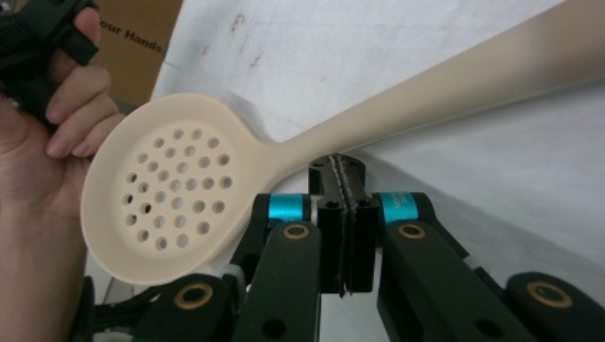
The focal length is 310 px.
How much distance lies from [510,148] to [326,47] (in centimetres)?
8.9

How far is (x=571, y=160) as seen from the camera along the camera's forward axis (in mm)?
66

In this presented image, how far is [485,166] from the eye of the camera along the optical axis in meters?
0.078

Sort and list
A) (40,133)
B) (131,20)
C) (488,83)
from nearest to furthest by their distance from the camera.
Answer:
(488,83) < (40,133) < (131,20)

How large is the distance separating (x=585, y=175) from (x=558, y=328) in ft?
0.118

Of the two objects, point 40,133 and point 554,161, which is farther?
point 40,133

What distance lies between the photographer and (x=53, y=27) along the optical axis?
0.200 m

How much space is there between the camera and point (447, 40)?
0.094 meters

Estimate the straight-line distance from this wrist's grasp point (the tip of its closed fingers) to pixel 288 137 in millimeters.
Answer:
40

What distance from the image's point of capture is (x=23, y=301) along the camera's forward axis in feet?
0.781

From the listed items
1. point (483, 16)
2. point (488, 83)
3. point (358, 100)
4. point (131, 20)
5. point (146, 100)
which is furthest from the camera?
point (146, 100)

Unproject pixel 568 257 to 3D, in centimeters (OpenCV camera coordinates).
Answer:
(5.4, 1.8, 6.3)

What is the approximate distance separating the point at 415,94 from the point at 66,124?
225 mm

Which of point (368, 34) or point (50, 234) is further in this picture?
point (50, 234)

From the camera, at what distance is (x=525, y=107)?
2.75 inches

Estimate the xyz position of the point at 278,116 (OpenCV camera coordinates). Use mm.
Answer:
(-12, -27, 154)

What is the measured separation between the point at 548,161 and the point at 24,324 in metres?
0.347

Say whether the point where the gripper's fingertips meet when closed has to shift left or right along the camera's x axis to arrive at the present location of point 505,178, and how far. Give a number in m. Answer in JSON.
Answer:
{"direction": "right", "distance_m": 0.040}

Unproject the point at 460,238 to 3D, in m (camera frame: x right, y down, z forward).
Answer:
(0.040, 0.017, 0.079)

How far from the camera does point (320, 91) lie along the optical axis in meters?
0.134

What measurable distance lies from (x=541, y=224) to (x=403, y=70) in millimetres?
61

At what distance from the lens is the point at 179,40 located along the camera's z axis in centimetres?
33.0

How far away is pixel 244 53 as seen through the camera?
0.200 meters

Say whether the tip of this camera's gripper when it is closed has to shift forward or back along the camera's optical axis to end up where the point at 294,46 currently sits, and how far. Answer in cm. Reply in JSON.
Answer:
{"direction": "forward", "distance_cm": 4.5}

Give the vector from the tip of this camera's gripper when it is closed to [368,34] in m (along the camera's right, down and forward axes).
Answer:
(0.017, -0.059, 0.007)

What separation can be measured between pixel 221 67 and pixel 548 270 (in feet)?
0.705

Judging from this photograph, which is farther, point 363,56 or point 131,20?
point 131,20
